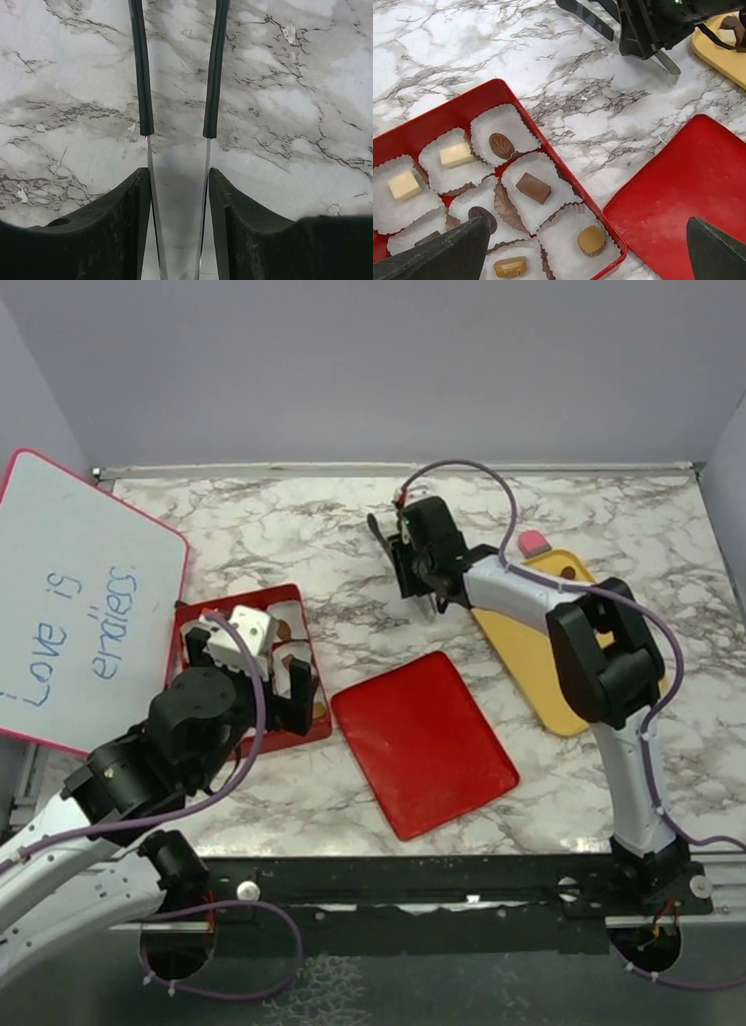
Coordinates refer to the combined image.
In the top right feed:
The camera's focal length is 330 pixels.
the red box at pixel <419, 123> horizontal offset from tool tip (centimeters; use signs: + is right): -19.3
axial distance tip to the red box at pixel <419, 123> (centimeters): 20.4
